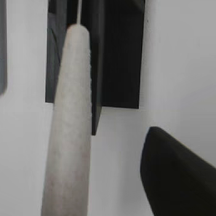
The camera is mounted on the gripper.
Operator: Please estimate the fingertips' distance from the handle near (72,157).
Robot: Around 0.6 centimeters
